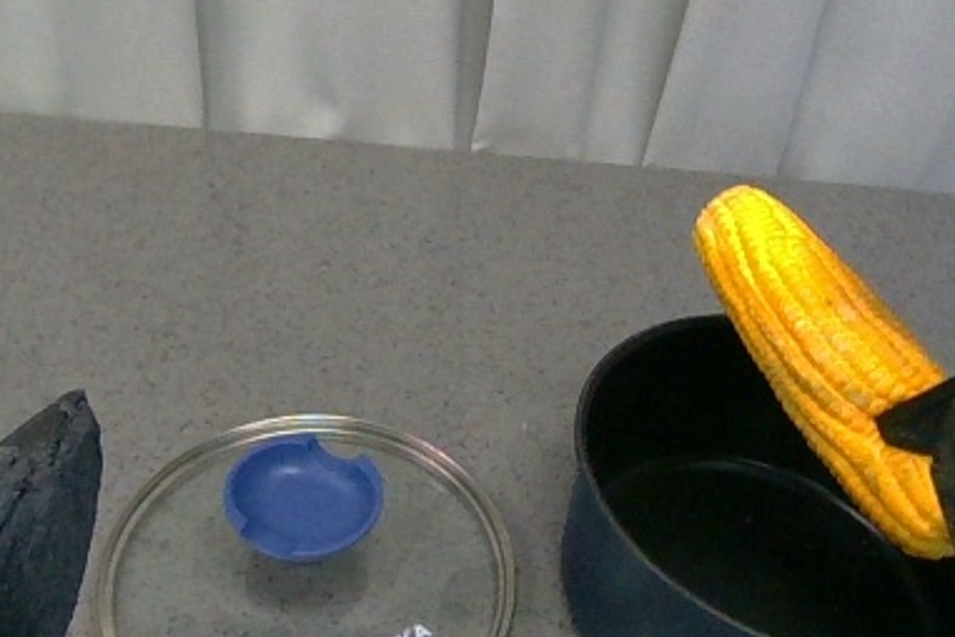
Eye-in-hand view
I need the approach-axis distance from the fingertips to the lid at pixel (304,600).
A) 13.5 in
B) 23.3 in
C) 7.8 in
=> C
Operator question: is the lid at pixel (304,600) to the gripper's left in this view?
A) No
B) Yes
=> B
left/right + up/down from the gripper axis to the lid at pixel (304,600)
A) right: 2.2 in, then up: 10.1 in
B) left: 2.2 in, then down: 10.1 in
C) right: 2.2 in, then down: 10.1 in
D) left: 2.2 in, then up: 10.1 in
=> B
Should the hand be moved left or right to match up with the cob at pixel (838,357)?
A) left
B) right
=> B
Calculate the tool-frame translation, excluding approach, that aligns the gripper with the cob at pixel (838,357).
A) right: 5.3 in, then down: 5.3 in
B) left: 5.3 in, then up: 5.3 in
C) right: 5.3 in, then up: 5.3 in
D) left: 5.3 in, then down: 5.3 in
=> A
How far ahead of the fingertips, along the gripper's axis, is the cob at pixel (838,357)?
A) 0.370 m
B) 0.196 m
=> B
